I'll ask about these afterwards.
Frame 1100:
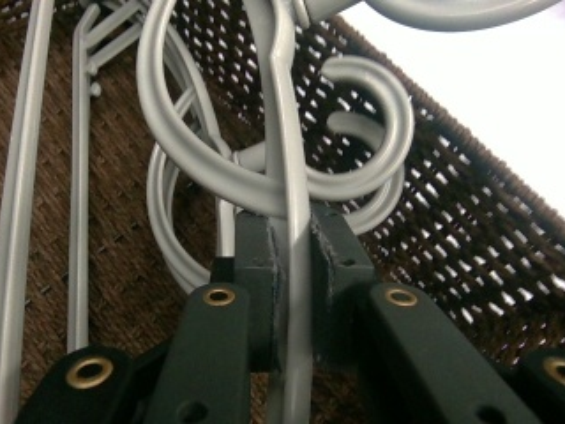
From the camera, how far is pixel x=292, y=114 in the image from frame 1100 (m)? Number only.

0.116

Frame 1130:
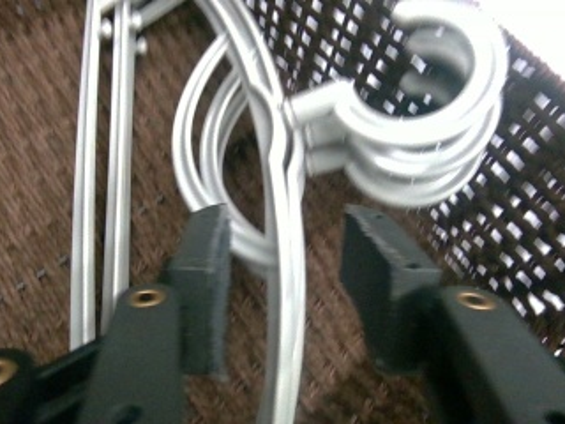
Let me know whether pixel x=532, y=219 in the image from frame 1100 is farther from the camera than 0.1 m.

yep

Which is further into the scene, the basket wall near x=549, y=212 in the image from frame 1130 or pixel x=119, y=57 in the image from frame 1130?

pixel x=119, y=57 in the image from frame 1130

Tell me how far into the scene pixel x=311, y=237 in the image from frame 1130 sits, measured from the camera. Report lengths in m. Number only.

0.233

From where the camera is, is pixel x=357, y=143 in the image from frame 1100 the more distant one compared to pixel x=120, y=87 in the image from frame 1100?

nope

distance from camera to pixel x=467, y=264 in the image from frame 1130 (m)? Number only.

0.238

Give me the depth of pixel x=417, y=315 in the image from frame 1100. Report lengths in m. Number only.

0.068

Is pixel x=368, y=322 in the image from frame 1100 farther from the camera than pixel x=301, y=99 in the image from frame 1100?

nope

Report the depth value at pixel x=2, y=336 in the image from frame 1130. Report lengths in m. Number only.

0.175

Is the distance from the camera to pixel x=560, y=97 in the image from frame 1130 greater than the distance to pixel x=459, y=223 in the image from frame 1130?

nope

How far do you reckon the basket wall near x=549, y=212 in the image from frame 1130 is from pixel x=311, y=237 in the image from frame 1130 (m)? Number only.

0.116

